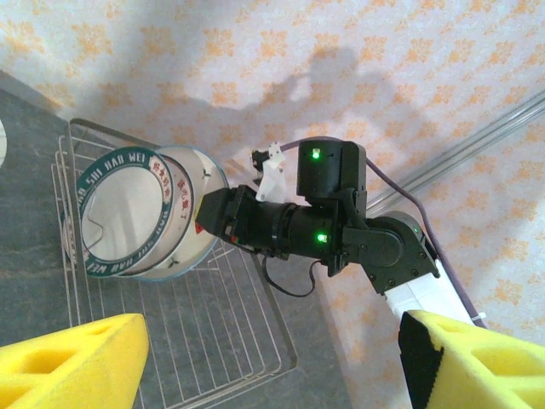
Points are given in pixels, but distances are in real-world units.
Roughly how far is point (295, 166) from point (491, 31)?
18.25 inches

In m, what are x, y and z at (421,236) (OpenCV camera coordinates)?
(0.146, 0.030, 0.316)

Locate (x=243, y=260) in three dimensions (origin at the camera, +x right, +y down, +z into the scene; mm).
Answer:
(-54, 123, 750)

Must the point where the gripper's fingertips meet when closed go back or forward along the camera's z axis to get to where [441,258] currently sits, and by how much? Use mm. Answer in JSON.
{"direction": "forward", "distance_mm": 235}

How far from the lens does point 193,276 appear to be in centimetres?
61.6

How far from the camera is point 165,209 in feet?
1.38

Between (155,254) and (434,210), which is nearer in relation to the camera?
(155,254)

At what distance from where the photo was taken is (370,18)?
562 millimetres

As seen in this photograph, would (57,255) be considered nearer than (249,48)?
Yes

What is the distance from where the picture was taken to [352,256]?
12.24 inches

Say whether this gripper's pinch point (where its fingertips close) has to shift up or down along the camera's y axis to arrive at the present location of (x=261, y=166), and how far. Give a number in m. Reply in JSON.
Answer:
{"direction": "up", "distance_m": 0.083}

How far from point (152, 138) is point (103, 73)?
148mm

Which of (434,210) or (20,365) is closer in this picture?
(20,365)

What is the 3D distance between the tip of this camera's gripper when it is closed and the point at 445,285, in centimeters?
25.6

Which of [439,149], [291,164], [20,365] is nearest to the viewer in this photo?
[20,365]

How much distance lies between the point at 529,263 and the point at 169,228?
0.73 metres

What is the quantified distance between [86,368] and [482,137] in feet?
3.18

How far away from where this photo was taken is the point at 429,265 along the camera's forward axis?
0.29m

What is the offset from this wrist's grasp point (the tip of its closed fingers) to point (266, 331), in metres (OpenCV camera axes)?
(-0.004, 0.224, 0.590)

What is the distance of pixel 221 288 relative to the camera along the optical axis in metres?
0.66

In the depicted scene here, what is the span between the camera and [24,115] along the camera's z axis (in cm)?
53.0

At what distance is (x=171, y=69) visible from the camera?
1.847 feet

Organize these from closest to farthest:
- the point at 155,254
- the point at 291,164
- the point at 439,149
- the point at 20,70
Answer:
the point at 155,254, the point at 20,70, the point at 291,164, the point at 439,149

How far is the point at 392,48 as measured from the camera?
615 mm

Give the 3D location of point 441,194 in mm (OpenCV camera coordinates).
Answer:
(453, -28, 870)

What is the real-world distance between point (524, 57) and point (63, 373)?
35.89 inches

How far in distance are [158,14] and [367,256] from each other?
0.46m
